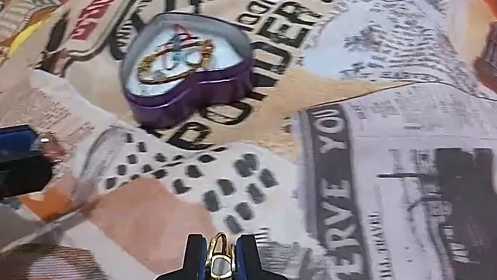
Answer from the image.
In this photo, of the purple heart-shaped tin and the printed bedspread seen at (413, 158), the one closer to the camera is the printed bedspread.
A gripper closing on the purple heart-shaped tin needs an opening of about 10.1cm.
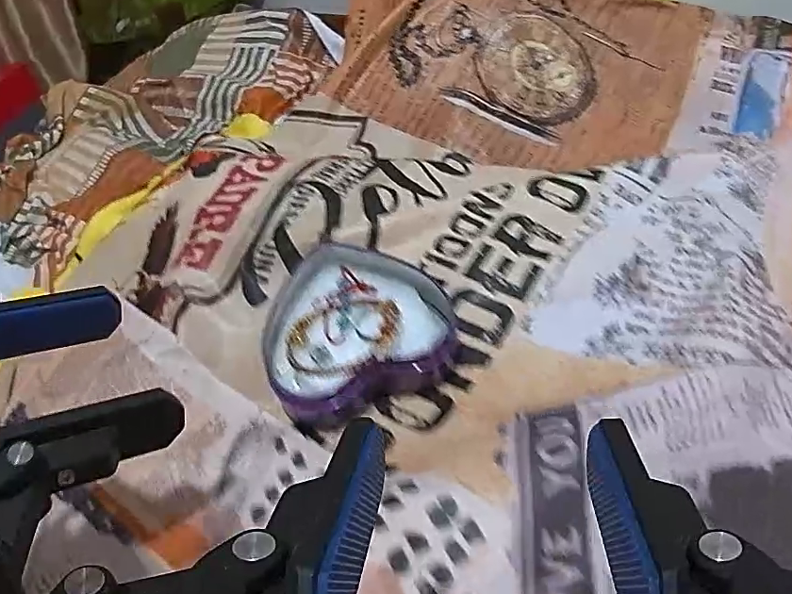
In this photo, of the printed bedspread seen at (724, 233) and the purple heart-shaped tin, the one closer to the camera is the purple heart-shaped tin.
